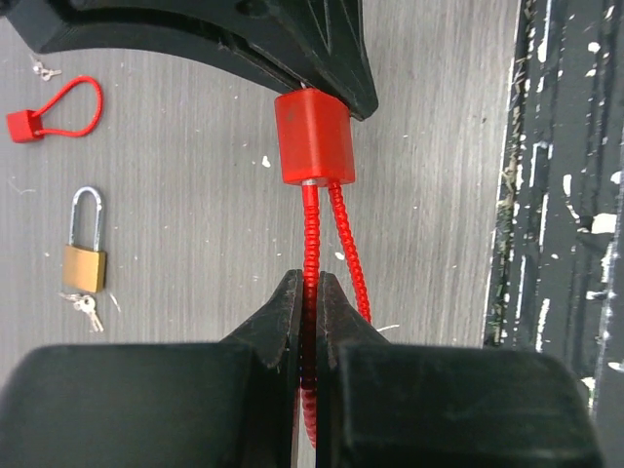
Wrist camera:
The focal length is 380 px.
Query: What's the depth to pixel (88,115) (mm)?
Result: 422
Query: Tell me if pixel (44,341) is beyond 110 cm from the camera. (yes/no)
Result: no
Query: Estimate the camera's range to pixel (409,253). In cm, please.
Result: 29.8
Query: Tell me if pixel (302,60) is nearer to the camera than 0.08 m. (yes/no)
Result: no
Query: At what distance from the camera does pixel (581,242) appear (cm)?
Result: 25.3
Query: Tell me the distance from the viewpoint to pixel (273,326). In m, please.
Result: 0.089
